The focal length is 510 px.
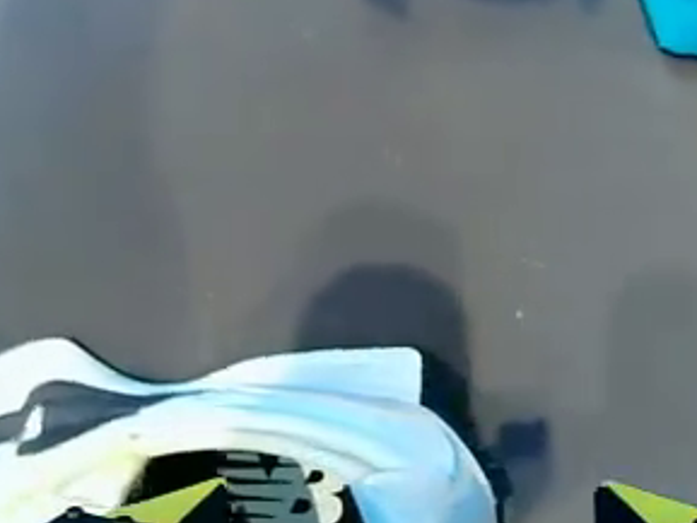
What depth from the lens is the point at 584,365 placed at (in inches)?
7.58

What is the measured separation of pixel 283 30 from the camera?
0.212 metres

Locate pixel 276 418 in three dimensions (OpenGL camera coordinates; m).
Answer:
(-0.018, -0.038, -0.119)

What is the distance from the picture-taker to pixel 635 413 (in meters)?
0.189

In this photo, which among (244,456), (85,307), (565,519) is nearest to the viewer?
(244,456)

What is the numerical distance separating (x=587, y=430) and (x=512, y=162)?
0.389 feet

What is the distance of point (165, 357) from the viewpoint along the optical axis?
20.4 centimetres

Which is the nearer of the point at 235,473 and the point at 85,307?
the point at 235,473

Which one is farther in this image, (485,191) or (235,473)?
(485,191)

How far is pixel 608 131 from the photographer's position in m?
0.200

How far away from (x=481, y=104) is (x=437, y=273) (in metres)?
0.075

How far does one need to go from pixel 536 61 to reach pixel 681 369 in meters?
0.155

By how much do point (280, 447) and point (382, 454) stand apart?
0.024m

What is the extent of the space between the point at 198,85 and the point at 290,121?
0.048 meters

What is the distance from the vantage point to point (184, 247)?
0.207 meters

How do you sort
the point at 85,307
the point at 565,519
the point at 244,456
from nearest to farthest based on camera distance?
the point at 244,456 → the point at 565,519 → the point at 85,307

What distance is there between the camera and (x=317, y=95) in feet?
0.684

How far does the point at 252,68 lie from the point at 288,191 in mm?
60

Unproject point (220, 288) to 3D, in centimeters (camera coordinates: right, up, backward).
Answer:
(-5.3, -1.0, -20.5)

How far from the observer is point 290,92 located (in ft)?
0.687

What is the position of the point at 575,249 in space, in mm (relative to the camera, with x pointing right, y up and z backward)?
(94, 6, -197)

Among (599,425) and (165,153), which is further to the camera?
(165,153)

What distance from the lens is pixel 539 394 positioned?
19.3 cm
